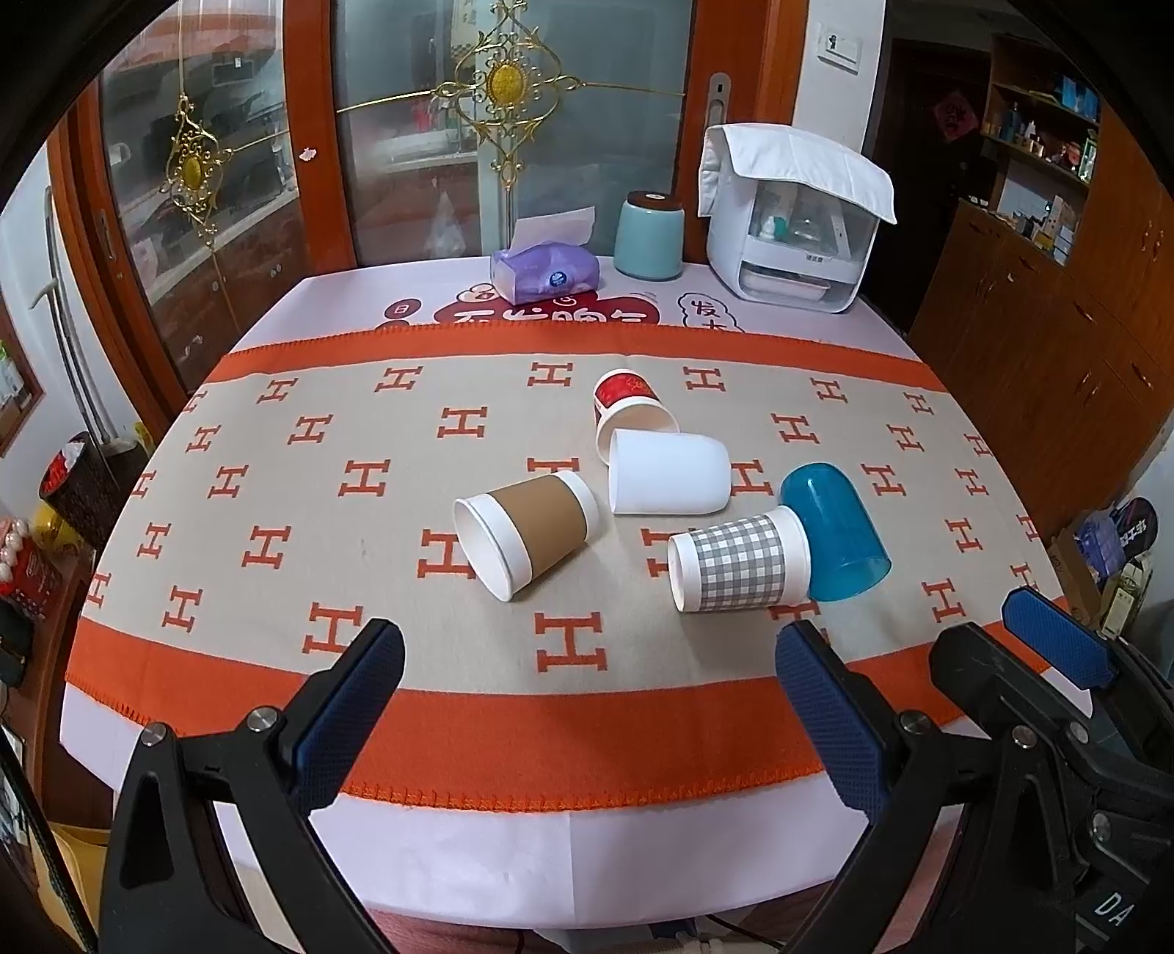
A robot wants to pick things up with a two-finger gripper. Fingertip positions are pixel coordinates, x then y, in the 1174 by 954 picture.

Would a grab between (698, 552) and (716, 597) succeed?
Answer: No

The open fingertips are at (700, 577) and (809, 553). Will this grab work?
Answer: No

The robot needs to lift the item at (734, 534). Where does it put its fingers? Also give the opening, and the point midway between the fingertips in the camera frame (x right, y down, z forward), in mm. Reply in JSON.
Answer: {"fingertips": [[718, 520], [800, 613]], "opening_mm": 89, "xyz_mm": [118, 45, 288]}

